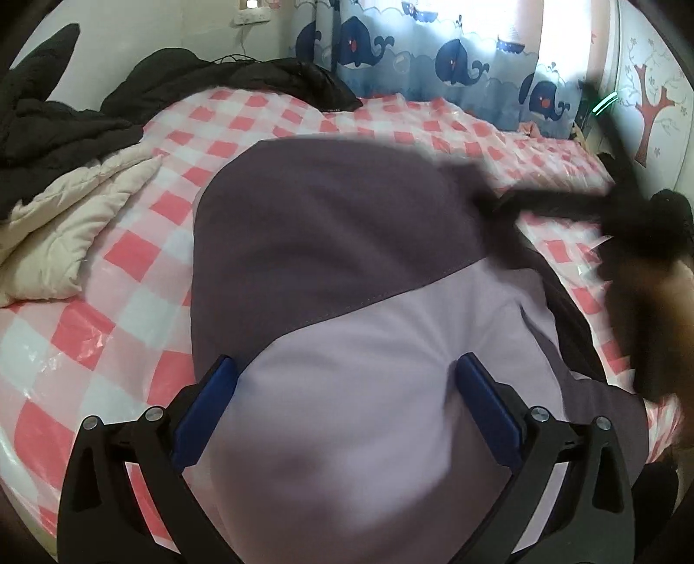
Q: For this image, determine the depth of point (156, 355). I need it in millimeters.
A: 189 millimeters
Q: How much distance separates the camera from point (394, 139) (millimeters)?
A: 634 millimeters
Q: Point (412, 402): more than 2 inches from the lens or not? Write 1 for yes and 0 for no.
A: 1
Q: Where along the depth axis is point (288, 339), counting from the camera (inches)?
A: 5 inches
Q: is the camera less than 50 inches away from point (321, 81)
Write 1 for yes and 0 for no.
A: 1
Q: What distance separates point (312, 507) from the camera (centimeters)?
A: 8 centimeters
